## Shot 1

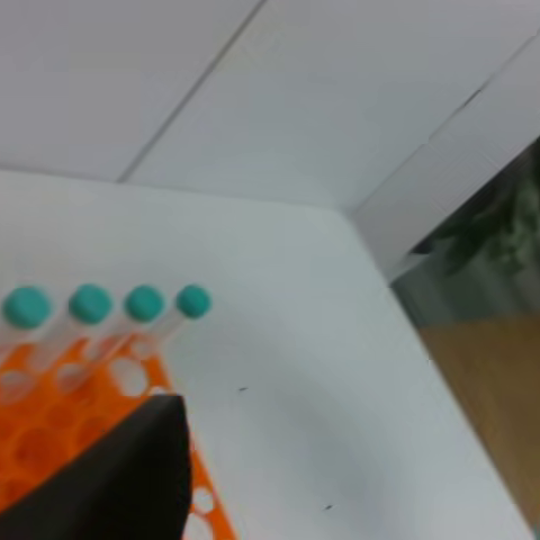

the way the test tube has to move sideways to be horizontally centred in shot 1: right.
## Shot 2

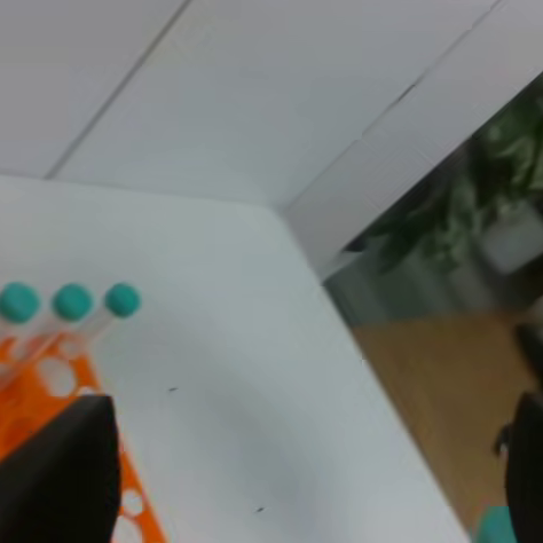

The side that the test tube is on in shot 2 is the left.
